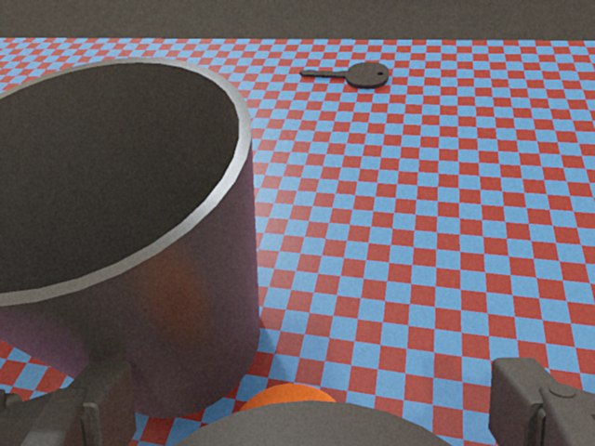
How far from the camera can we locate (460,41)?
319mm

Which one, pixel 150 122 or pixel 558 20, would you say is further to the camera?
pixel 558 20

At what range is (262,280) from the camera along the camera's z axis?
0.204 meters

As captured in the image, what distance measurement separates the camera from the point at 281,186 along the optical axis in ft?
0.795

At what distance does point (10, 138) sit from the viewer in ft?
0.474

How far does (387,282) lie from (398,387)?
45 mm

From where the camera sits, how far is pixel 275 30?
5.942ft

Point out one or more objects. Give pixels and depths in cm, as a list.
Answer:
- key [356, 75]: 29.8 cm
- cup [110, 201]: 17.4 cm

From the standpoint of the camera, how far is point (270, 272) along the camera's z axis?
8.13 inches

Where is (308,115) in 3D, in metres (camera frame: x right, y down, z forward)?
(0.006, -0.064, 0.281)

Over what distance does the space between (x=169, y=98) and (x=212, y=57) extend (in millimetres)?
206

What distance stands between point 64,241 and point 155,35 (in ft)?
6.351

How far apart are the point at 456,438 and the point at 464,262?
0.238ft

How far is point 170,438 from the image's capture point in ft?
0.537

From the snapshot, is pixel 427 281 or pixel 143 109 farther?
pixel 427 281

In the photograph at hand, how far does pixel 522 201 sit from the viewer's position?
8.63 inches

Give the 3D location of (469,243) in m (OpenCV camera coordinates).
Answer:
(0.075, 0.009, 0.206)

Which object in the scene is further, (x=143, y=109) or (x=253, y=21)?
(x=253, y=21)
